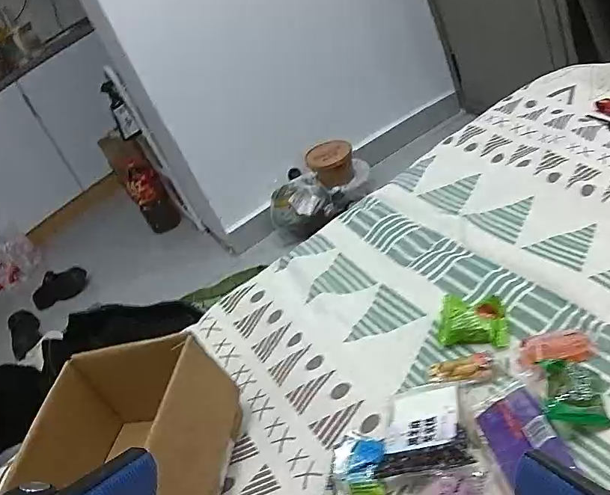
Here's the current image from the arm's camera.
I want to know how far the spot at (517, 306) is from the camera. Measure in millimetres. ~440 millimetres.
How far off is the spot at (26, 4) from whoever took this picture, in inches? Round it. ~97 inches.
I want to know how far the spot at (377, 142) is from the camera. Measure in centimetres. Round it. ~172 centimetres.
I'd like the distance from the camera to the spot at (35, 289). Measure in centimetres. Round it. ~206 centimetres.
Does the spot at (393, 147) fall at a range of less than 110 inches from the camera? Yes.
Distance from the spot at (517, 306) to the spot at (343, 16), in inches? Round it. ~52 inches.
